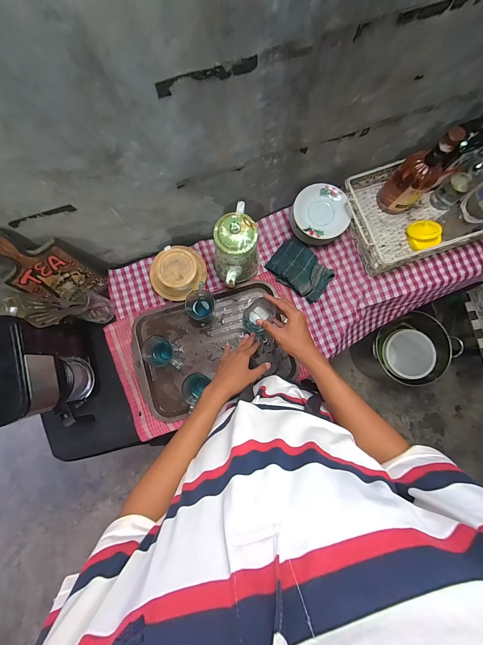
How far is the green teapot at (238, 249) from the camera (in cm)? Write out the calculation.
Edges: (239, 202), (243, 283)
True span ~ 19.9 cm
Apparent span = sqrt((243 - 239)**2 + (283 - 202)**2) = 81 px
Focal length ~ 260 px
Depth = focal length * true span / apparent span = 260 * 19.9 / 81 = 63.9 cm
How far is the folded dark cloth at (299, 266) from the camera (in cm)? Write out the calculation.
Edges: (275, 252), (326, 288)
True span ~ 17.5 cm
Apparent span = sqrt((326 - 275)**2 + (288 - 252)**2) = 62 px
Depth = focal length * true span / apparent span = 260 * 17.5 / 62 = 73.4 cm
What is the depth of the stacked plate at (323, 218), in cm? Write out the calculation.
Edges: (320, 183), (320, 245)
True span ~ 16.9 cm
Apparent span = 245 - 183 = 62 px
Depth = focal length * true span / apparent span = 260 * 16.9 / 62 = 70.9 cm
